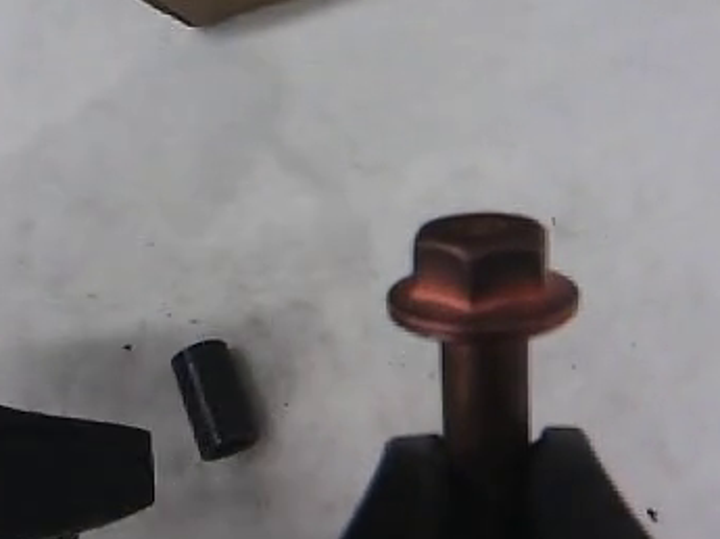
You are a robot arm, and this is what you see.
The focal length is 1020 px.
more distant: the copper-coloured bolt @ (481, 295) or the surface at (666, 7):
The surface at (666, 7)
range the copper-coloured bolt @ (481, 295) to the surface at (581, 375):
0.185 metres
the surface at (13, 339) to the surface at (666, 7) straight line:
0.253 metres
